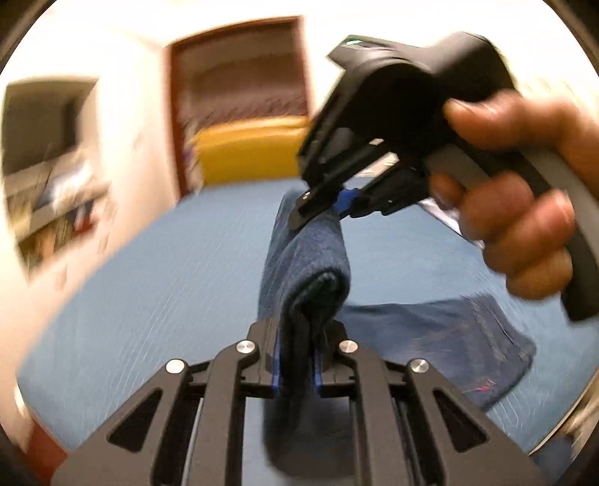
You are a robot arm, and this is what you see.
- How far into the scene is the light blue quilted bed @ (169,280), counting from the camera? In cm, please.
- 57.8 cm
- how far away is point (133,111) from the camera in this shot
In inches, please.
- 61.1 in
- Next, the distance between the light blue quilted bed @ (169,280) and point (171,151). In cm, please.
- 238.3 cm
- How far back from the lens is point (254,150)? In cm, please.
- 153.2 cm
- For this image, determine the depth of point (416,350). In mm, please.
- 328 mm
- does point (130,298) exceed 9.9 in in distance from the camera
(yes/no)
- Yes
